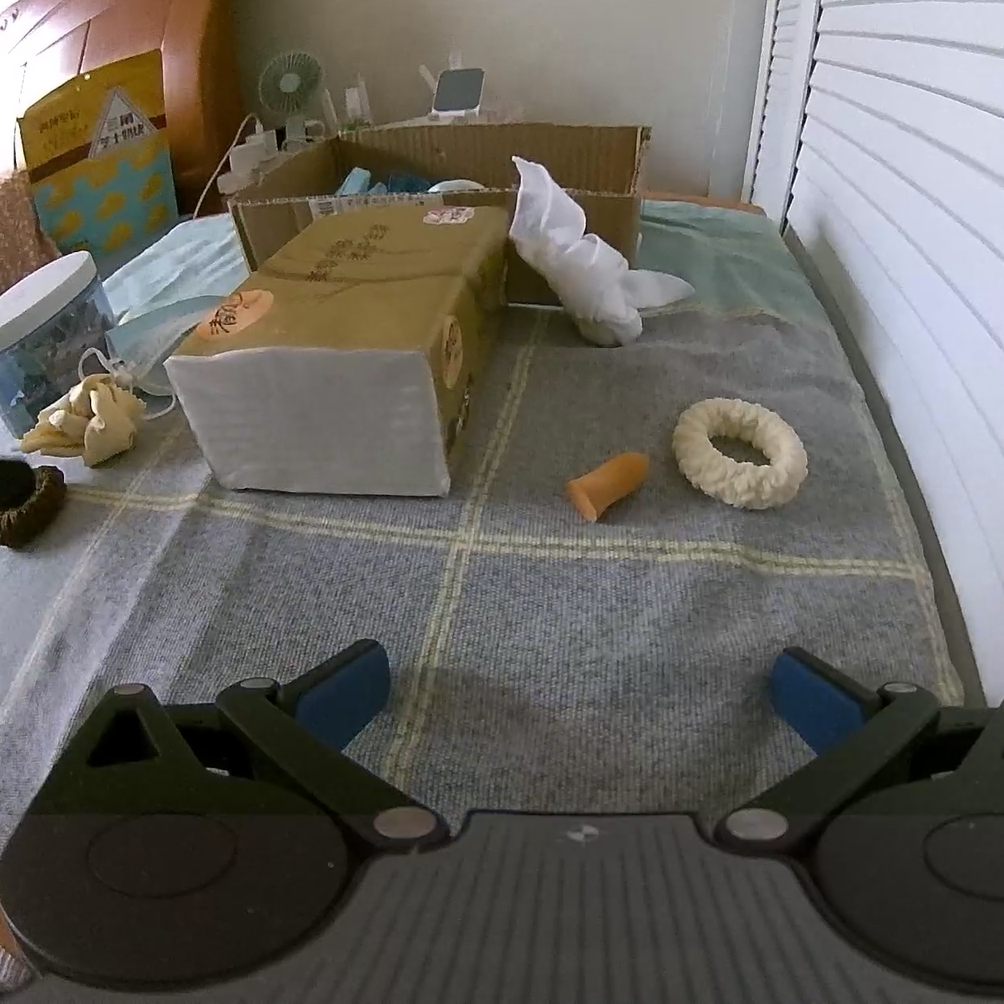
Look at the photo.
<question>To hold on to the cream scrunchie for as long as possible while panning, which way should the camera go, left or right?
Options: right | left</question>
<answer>right</answer>
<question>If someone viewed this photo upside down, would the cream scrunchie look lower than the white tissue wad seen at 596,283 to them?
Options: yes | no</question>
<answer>no</answer>
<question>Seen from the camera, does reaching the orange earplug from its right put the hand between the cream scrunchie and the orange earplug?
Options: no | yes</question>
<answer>yes</answer>
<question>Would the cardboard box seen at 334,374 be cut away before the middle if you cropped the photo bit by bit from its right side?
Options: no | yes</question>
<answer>no</answer>
